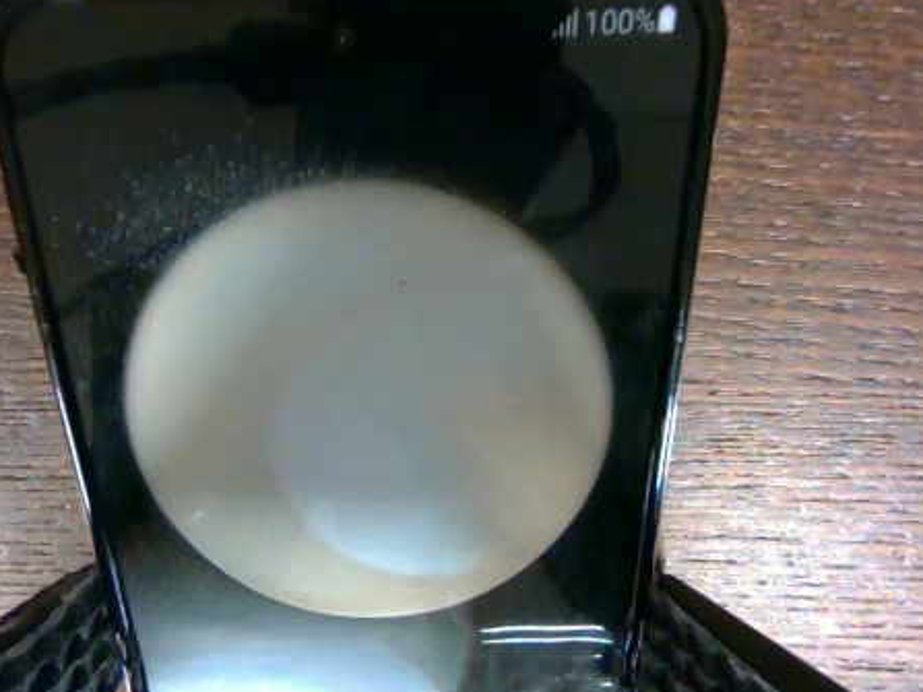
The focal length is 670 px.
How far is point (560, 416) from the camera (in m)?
0.083
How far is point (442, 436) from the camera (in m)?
0.083
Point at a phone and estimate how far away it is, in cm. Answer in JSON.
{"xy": [180, 106], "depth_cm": 7.1}
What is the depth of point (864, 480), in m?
0.089
